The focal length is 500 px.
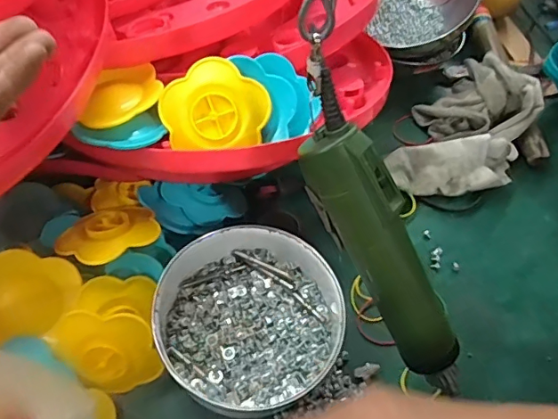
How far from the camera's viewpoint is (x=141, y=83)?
39.4 centimetres

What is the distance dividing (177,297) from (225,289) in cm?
4.1

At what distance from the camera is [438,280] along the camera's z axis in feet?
1.51

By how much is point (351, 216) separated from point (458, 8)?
1.261 ft

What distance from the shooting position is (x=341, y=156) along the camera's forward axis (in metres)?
0.30

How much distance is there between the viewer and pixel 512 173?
1.718 ft

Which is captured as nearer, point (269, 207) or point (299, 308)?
point (299, 308)

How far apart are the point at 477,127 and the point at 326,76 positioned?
30.8 centimetres

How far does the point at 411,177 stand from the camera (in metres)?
0.50

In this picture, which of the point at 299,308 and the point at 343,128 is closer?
the point at 343,128

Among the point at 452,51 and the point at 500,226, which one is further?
the point at 452,51

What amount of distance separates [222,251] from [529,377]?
0.896 ft

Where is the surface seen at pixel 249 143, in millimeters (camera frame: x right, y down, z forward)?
(-22, -50, 375)

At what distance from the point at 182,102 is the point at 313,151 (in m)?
0.12

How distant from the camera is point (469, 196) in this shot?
19.91 inches

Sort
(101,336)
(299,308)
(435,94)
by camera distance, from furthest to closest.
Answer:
(435,94), (299,308), (101,336)

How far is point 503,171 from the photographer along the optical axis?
52.1 centimetres

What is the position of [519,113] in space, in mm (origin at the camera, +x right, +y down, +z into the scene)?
(246, -98, 517)

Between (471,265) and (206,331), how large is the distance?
253 mm

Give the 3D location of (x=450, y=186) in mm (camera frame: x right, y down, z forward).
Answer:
(172, -23, 504)

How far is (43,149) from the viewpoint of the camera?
1.098 ft

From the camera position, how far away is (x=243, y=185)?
498 millimetres

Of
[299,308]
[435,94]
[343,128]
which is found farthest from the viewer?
[435,94]
